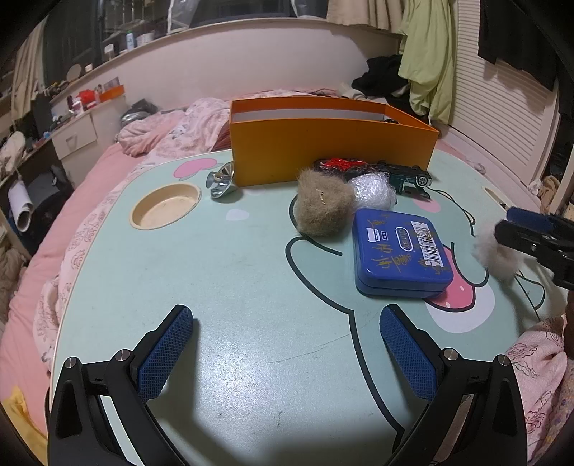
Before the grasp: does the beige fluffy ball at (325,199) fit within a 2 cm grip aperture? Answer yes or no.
no
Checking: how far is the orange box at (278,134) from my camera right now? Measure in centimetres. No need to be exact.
17 cm
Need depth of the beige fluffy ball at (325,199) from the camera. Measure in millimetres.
141 mm
